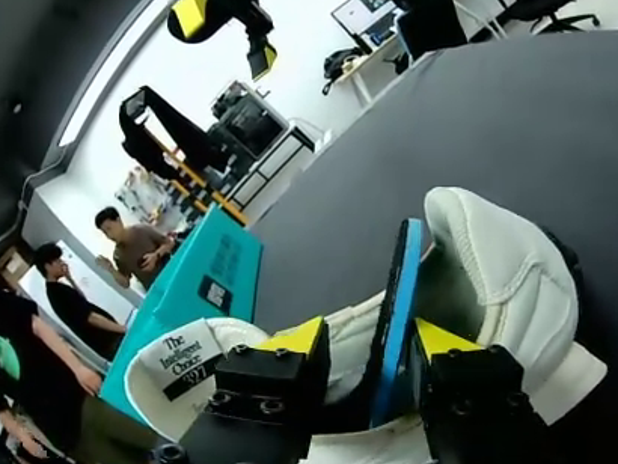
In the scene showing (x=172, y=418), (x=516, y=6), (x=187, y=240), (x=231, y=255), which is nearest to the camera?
(x=172, y=418)

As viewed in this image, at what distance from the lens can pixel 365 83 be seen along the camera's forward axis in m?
2.455

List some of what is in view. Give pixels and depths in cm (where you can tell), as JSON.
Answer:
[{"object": "blue insole", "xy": [395, 283]}, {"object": "white shoe", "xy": [508, 273], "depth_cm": 8.2}]

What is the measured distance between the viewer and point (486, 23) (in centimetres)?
222.7

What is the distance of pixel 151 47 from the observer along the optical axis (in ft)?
8.289

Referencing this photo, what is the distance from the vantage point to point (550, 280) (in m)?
0.083

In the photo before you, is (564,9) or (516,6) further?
(564,9)

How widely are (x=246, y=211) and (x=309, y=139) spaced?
979mm

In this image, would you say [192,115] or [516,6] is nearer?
[516,6]

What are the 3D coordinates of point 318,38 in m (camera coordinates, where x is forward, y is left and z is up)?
(2.610, -0.025, 1.809)

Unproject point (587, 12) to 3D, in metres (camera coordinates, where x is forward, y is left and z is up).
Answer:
(1.326, -2.144, 1.743)

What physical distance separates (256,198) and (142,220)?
4.574ft

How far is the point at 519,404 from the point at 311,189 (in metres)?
0.669

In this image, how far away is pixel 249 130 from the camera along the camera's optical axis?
2.530 metres

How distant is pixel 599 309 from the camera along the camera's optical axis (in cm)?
11.7

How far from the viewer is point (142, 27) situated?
2231mm

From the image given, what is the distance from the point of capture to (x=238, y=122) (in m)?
2.496

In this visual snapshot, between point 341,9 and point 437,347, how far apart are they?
10.206 ft
